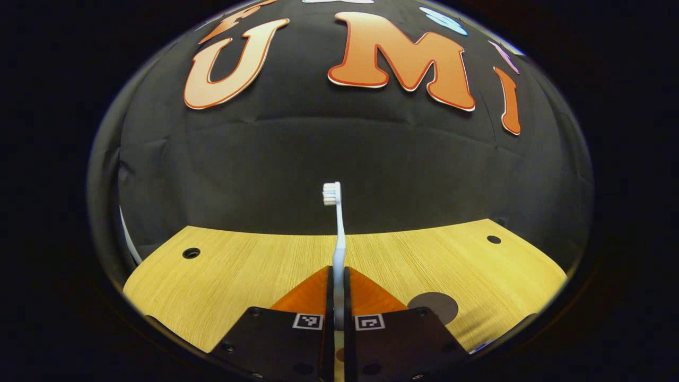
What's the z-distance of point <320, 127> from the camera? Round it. ~32 centimeters
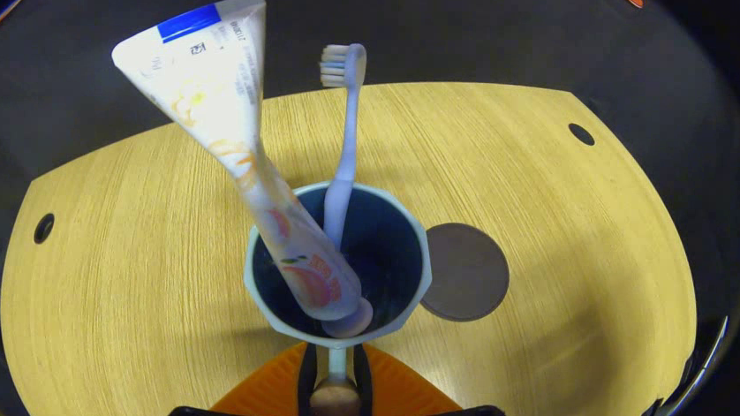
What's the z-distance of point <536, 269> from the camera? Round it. ~25 centimeters
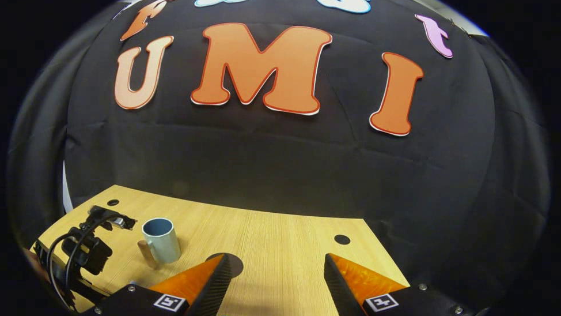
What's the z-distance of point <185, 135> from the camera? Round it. ~55 centimeters
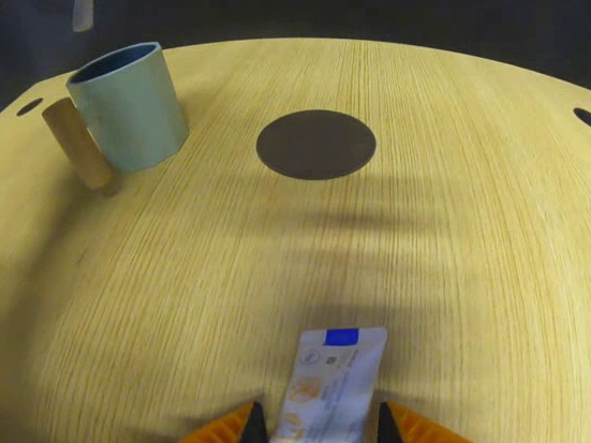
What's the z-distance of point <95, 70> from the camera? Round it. ~24 centimeters
